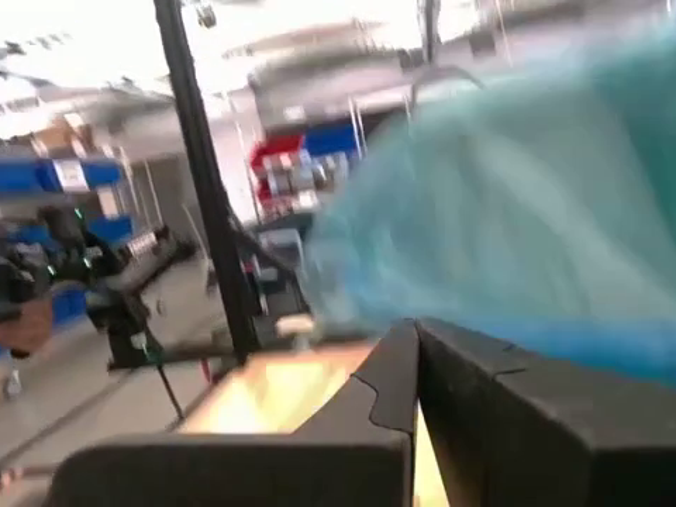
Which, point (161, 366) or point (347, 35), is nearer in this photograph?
point (161, 366)

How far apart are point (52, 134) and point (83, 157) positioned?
0.279m

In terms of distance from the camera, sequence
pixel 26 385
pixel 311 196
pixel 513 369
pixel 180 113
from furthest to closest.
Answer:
pixel 26 385 > pixel 311 196 > pixel 180 113 > pixel 513 369

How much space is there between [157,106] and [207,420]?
15.412ft

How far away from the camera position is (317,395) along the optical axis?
61.3 centimetres

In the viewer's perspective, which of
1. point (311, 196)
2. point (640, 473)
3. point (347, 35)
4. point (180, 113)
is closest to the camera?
point (640, 473)

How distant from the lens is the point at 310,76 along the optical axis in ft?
15.007

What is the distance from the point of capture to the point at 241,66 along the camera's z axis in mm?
4638

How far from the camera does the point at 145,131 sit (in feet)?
15.409

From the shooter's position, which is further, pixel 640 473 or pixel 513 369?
pixel 513 369

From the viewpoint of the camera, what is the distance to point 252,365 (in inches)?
30.27

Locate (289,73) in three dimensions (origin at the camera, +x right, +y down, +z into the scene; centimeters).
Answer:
(-47.4, -179.2, 459.8)

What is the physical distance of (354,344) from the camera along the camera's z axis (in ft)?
2.518

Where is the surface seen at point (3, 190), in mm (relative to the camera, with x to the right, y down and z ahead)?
(-2545, -478, 3647)

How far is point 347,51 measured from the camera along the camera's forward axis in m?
4.470

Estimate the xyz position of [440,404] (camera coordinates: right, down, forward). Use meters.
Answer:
(0.018, 0.027, 0.081)

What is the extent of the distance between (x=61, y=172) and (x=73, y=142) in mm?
328

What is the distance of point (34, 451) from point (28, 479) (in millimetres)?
301

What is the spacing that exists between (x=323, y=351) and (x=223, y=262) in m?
0.226

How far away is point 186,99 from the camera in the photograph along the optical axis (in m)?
0.743

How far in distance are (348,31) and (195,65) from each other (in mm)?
4107

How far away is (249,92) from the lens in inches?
184.42
